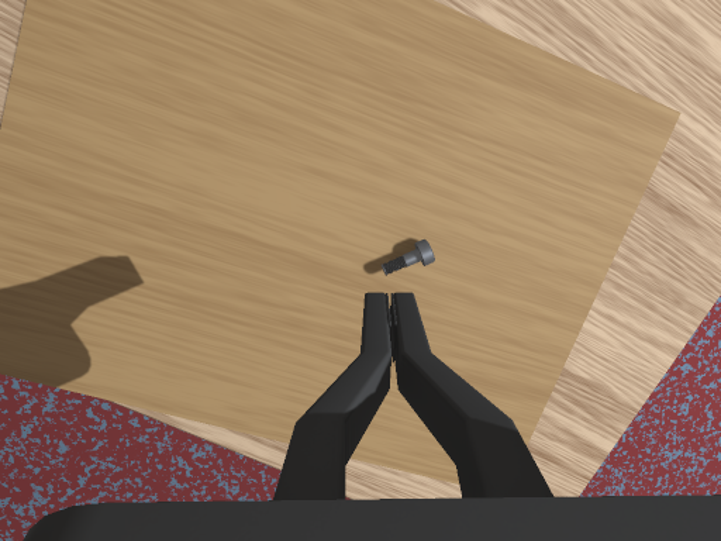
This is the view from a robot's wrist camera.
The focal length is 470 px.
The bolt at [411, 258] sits 0.28 meters from the camera.
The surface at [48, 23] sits 0.24 meters from the camera.
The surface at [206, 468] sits 0.97 meters from the camera.
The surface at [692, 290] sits 0.32 meters from the camera.
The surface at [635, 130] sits 0.29 meters from the camera.
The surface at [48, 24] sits 0.24 meters from the camera.
